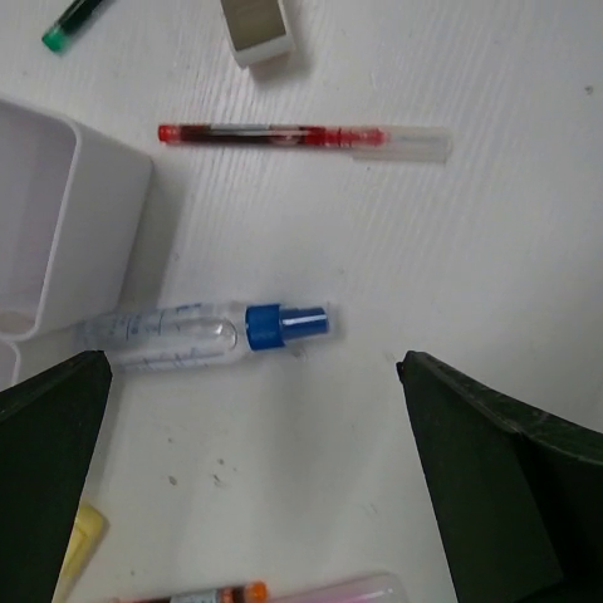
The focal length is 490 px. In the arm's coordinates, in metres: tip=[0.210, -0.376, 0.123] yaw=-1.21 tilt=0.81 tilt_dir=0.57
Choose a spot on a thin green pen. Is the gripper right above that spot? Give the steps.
Thin green pen: pixel (59, 37)
Spot straight below the gripper: (301, 323)
Offset right in the image ≈ -0.128 m
Offset up in the image ≈ 0.148 m
Image right, in the arm's axes = (cos(yaw), sin(yaw)) = (cos(-1.21), sin(-1.21)) = (0.353, -0.936)
Image up, in the arm's axes = (-sin(yaw), cos(yaw)) = (0.936, 0.353)
Move = offset right * image right + offset up * image up = -0.128 * (0.353, -0.936) + 0.148 * (0.936, 0.353) = (0.093, 0.172) m
Goal = tip + move = (0.210, -0.376) + (0.093, 0.172) = (0.303, -0.204) m
Length of the move = sqrt(0.093^2 + 0.172^2) = 0.196 m
Lined up (within 0.02 m)? 0.196 >= 0.02, so no
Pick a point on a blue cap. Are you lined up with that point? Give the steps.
Blue cap: pixel (274, 325)
Spot straight below the gripper: (301, 323)
Offset right in the image ≈ -0.012 m
Offset up in the image ≈ -0.001 m
Image right, in the arm's axes = (cos(yaw), sin(yaw)) = (cos(-1.21), sin(-1.21)) = (0.353, -0.936)
Image up, in the arm's axes = (-sin(yaw), cos(yaw)) = (0.936, 0.353)
Move = offset right * image right + offset up * image up = -0.012 * (0.353, -0.936) + (-0.001) * (0.936, 0.353) = (-0.005, 0.011) m
Goal = tip + move = (0.210, -0.376) + (-0.005, 0.011) = (0.205, -0.365) m
Length of the move = sqrt((-0.005)^2 + 0.011^2) = 0.012 m
Lined up (within 0.02 m)? 0.012 < 0.02, so yes
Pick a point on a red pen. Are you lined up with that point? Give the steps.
Red pen: pixel (366, 141)
Spot straight below the gripper: (301, 323)
Offset right in the image ≈ 0.029 m
Offset up in the image ≈ 0.086 m
Image right, in the arm's axes = (cos(yaw), sin(yaw)) = (cos(-1.21), sin(-1.21)) = (0.353, -0.936)
Image up, in the arm's axes = (-sin(yaw), cos(yaw)) = (0.936, 0.353)
Move = offset right * image right + offset up * image up = 0.029 * (0.353, -0.936) + 0.086 * (0.936, 0.353) = (0.091, 0.003) m
Goal = tip + move = (0.210, -0.376) + (0.091, 0.003) = (0.301, -0.373) m
Length of the move = sqrt(0.091^2 + 0.003^2) = 0.091 m
Lined up (within 0.02 m)? 0.091 >= 0.02, so no
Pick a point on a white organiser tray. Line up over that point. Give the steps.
White organiser tray: pixel (6, 206)
Spot straight below the gripper: (301, 323)
Offset right in the image ≈ -0.135 m
Offset up in the image ≈ 0.058 m
Image right, in the arm's axes = (cos(yaw), sin(yaw)) = (cos(-1.21), sin(-1.21)) = (0.353, -0.936)
Image up, in the arm's axes = (-sin(yaw), cos(yaw)) = (0.936, 0.353)
Move = offset right * image right + offset up * image up = -0.135 * (0.353, -0.936) + 0.058 * (0.936, 0.353) = (0.007, 0.147) m
Goal = tip + move = (0.210, -0.376) + (0.007, 0.147) = (0.217, -0.229) m
Length of the move = sqrt(0.007^2 + 0.147^2) = 0.147 m
Lined up already (within 0.02 m)? 0.147 >= 0.02, so no
